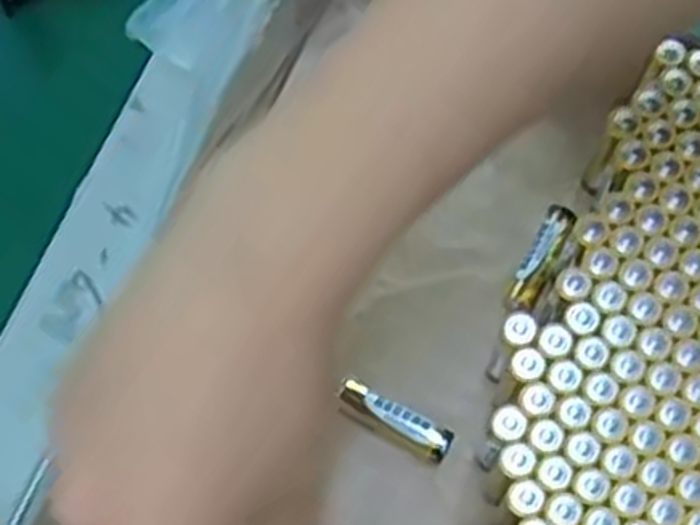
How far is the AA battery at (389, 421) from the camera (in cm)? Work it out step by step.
Edge pixels: (340, 389), (449, 452)
Actual size ≈ 5.0 cm
Size in the image = √((449 - 340)² + (452 - 389)²) = 126 px
Focal length ≈ 1060 px
Distance from the camera = focal length · actual size / size in the image = 1060 · 5.0 / 126 = 42.1 cm
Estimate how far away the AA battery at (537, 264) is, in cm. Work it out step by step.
Edge pixels: (564, 206), (516, 310)
Actual size ≈ 4.8 cm
Size in the image = √((564 - 516)² + (310 - 206)²) = 115 px
Distance from the camera = focal length · actual size / size in the image = 1060 · 4.8 / 115 = 44.2 cm
